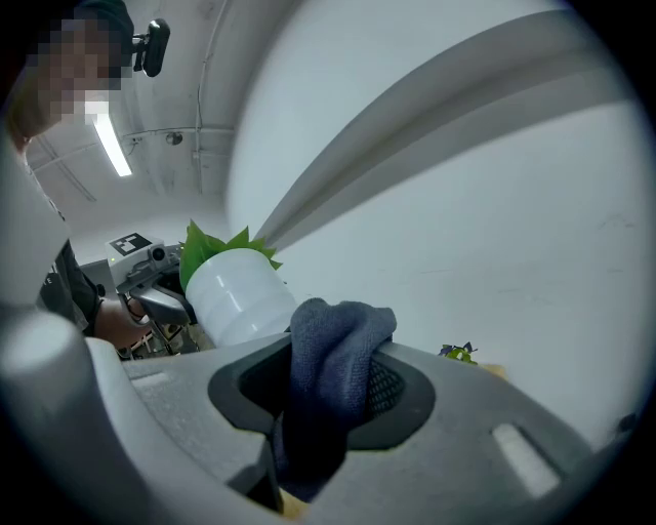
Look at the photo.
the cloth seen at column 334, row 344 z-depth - 8 cm.
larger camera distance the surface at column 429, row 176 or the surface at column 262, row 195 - The surface at column 262, row 195.
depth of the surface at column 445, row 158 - 30 cm.
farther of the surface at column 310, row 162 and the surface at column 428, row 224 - The surface at column 310, row 162.
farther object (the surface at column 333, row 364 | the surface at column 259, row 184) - The surface at column 259, row 184.
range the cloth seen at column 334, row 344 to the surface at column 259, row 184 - 103 cm.
